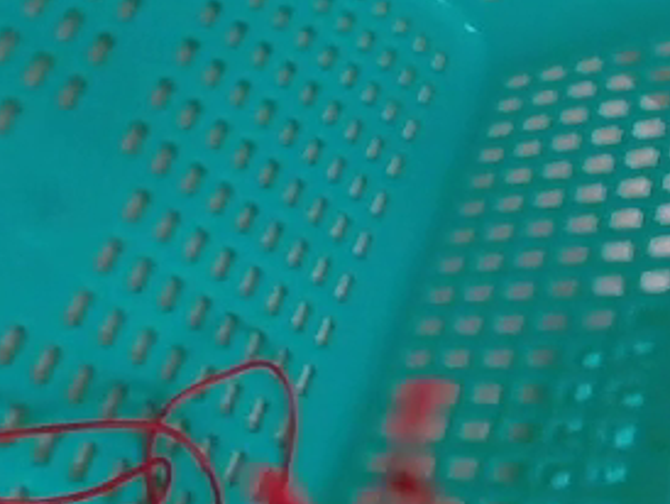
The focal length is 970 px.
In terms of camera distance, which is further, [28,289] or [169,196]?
[169,196]

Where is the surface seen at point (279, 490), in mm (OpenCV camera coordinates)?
(-14, 61, 251)

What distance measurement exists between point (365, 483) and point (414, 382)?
1.19 inches

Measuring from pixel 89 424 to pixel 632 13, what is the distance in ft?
0.638

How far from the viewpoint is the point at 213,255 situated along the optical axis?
255mm

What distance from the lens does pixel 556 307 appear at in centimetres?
24.6

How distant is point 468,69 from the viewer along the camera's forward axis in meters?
0.320

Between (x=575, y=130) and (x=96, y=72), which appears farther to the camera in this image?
(x=575, y=130)

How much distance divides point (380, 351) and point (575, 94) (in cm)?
10.0

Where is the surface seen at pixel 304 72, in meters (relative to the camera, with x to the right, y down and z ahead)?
(-0.008, -0.052, 0.283)

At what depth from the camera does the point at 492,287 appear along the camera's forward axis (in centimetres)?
26.5

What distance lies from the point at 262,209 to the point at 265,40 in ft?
0.162

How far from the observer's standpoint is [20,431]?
0.712ft

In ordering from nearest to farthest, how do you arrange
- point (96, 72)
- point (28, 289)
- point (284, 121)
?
point (28, 289)
point (96, 72)
point (284, 121)

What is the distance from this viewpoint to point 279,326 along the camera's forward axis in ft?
0.857

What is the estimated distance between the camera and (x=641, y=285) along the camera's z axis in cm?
23.1

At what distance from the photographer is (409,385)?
263 millimetres

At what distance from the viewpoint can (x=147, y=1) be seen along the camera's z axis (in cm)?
26.0

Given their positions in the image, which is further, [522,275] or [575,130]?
[575,130]

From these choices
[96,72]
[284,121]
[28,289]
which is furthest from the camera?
[284,121]

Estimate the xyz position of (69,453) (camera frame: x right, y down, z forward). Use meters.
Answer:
(-0.059, 0.046, 0.225)

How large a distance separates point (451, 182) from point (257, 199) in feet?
0.223

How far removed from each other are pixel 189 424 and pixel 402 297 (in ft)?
0.244
